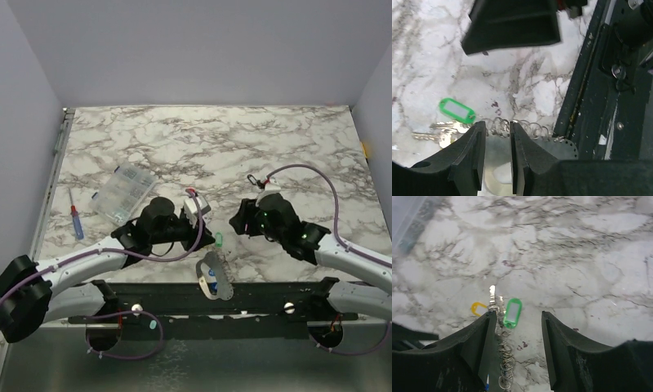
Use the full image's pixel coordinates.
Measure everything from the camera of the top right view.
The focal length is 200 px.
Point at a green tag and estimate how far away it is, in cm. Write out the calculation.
Position in the image: (458, 111)
Edges: (440, 102), (474, 119)
Apparent span = √((474 − 440)² + (119 − 102)²) = 38 px
Actual span ≈ 4.9 cm
Depth = focal length × actual span / apparent span = 200 × 4.9 / 38 = 25.8 cm
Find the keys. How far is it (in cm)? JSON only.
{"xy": [446, 139], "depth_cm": 24.5}
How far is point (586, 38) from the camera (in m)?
0.365
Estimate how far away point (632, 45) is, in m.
0.366
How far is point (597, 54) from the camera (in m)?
0.361
